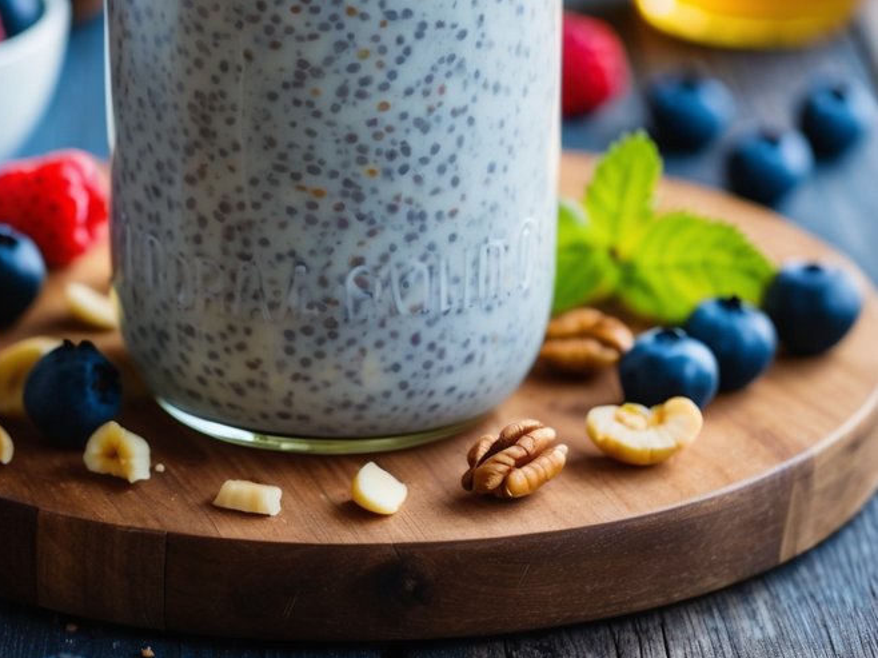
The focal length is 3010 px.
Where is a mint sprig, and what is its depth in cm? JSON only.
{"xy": [649, 244], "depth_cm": 52.7}
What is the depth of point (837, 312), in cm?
51.0
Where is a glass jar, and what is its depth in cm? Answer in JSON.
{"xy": [330, 70], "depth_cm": 46.0}
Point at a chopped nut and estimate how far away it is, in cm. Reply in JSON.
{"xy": [645, 430], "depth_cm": 48.0}
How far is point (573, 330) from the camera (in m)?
0.515
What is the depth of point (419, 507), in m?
0.465
